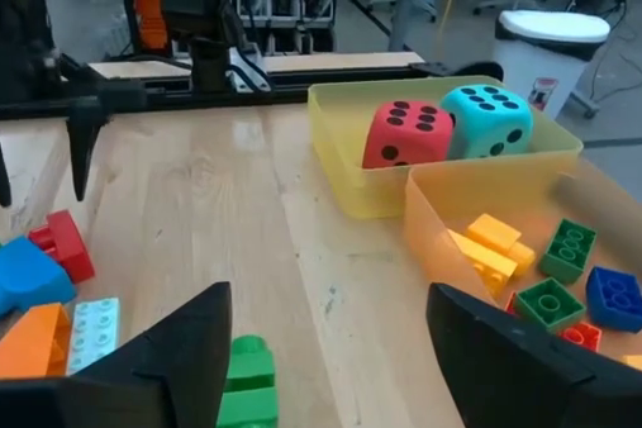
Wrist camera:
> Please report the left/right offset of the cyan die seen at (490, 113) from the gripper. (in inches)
Something like 7.4 in to the right.
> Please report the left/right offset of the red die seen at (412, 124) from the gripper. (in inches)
Something like 4.0 in to the right.
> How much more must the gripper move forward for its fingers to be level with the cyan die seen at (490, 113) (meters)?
I'd say 0.339 m.
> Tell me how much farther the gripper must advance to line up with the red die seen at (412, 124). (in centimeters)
Around 31.4 cm forward.
